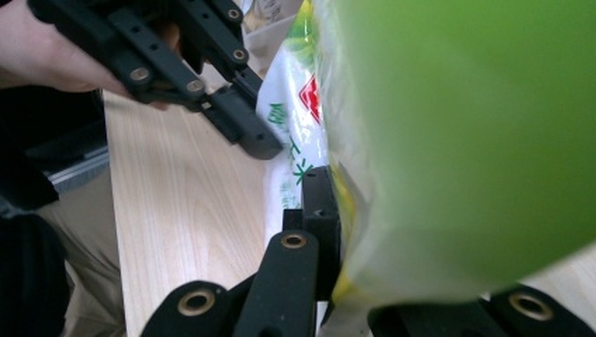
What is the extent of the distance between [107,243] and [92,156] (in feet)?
3.511

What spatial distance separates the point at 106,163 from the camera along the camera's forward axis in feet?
3.914

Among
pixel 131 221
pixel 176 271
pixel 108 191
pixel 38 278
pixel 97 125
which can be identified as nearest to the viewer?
pixel 176 271

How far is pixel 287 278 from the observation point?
0.061 meters

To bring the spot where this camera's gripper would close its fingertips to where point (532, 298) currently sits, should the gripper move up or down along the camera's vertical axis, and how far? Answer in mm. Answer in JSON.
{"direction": "down", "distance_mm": 16}

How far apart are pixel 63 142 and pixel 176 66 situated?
1305 millimetres

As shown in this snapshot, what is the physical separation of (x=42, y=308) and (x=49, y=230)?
103 mm

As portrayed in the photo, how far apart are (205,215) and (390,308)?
0.660 ft

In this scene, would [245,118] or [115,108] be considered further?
[115,108]

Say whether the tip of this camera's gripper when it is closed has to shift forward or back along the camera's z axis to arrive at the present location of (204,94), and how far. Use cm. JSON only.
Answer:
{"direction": "forward", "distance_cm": 2.8}

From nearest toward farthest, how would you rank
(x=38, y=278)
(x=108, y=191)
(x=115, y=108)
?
(x=38, y=278)
(x=115, y=108)
(x=108, y=191)

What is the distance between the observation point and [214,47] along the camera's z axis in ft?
0.515

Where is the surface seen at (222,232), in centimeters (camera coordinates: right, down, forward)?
(-5.6, 4.8, 23.0)

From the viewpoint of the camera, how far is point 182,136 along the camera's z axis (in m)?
0.297

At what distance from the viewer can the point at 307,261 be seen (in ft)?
0.215

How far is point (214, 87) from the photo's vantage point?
1.061 ft

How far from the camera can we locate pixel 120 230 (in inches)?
9.62

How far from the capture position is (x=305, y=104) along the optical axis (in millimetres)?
129

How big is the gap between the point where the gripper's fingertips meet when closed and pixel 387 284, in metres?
0.058

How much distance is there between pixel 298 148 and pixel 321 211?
5.4 centimetres

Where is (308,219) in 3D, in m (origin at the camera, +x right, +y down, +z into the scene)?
(0.003, 0.014, 0.082)

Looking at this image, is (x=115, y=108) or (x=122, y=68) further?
(x=115, y=108)

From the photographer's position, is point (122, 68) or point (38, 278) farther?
point (38, 278)

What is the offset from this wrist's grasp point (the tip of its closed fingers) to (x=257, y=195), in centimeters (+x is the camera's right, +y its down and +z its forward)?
(-4.0, 1.3, 13.1)

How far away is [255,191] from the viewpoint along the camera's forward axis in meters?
0.246

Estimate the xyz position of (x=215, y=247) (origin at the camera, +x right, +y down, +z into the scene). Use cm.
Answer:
(-5.9, 5.7, 22.3)

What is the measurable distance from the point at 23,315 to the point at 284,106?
1.011 ft
